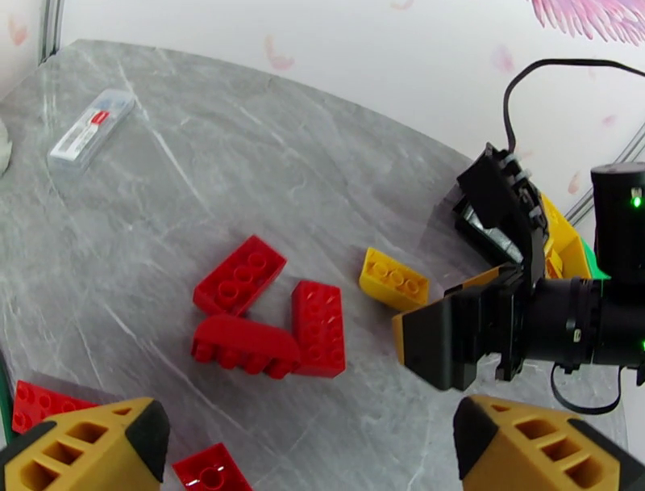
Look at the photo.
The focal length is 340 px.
Looking from the camera, on which side of the yellow lego seen at (386, 280) would you find the red lego seen at (236, 283), right or left?
=> Left
Hand placement for shoving the red lego seen at (236, 283) toward the gripper: right or left side of it, from the camera's view?
=> Left
Should the gripper head right in the camera's view if it wants to get sideways closer to the yellow lego seen at (386, 280)?
=> Yes
